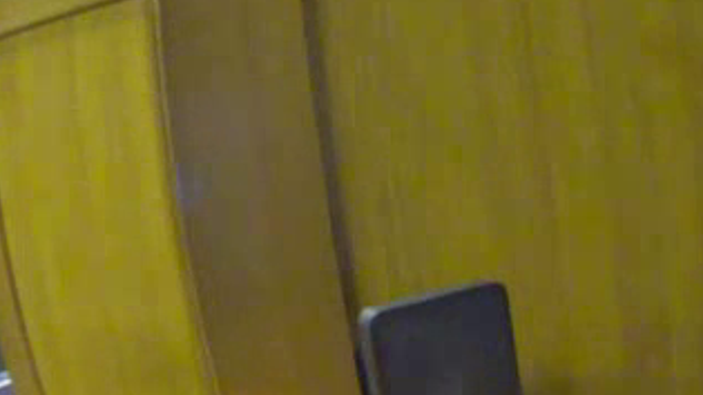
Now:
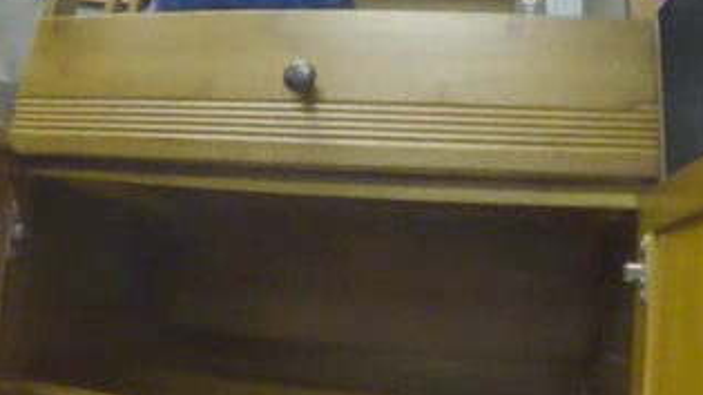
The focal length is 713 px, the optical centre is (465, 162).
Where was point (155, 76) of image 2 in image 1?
out of view
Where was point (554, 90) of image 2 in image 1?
out of view
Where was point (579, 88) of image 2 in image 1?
out of view
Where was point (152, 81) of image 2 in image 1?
out of view
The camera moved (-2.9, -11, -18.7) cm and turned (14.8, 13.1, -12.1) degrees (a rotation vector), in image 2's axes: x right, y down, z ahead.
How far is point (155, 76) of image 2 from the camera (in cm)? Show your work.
Match in image 1: out of view, so can't triangulate
Depth ≈ 55.9 cm
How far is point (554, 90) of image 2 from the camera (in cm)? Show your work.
Match in image 1: out of view, so can't triangulate
Depth ≈ 55.6 cm
